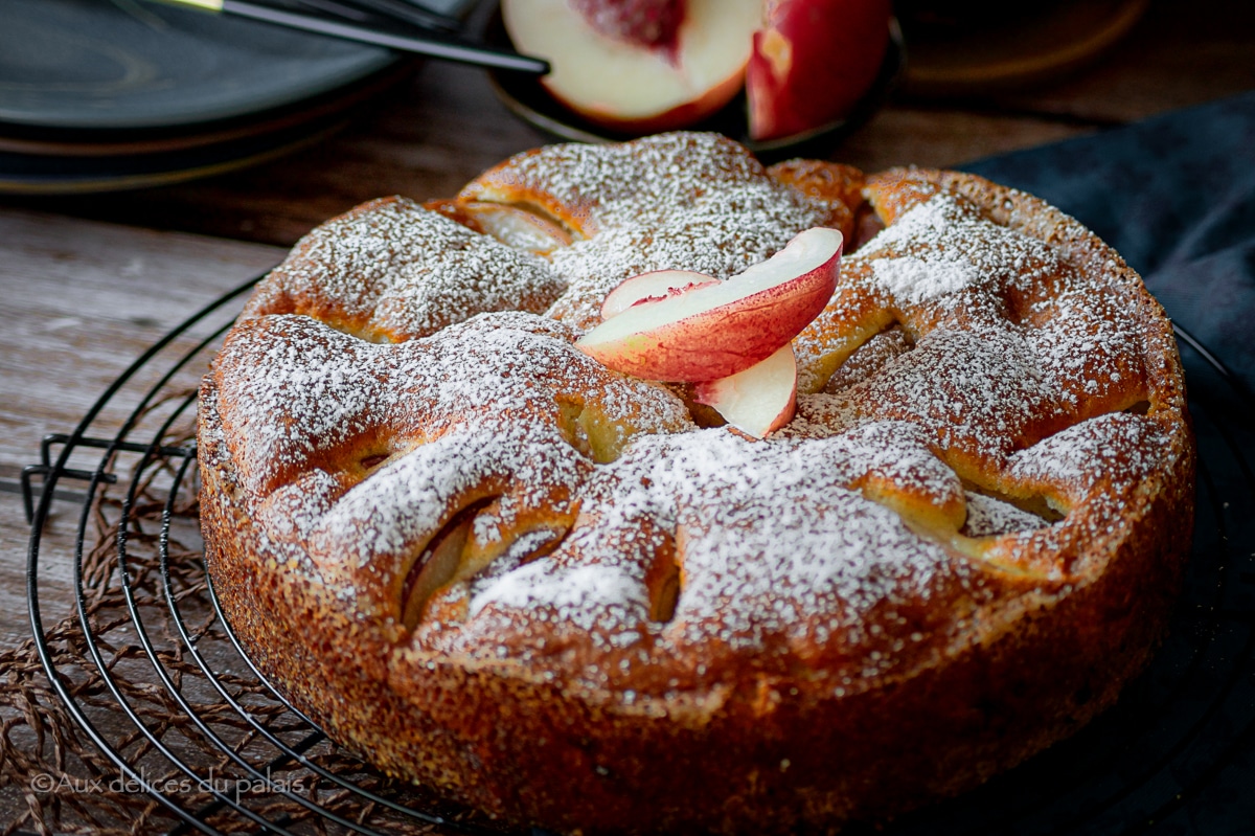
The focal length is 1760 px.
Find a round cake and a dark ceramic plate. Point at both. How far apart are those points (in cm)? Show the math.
Round cake: pixel (672, 525), depth ≈ 38.3 cm
Dark ceramic plate: pixel (726, 119), depth ≈ 61.8 cm
Gap across the image ≈ 13.0 cm
Depth gap = 61.8 − 38.3 = 23.5 cm
Straight-line distance = √(gap across the image² + depth gap²) = √(13.0² + 23.5²) = 26.9 cm
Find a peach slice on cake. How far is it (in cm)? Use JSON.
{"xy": [723, 318], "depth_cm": 39.7}
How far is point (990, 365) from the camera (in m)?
0.414
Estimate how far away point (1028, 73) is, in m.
0.671
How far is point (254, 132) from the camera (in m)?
0.595
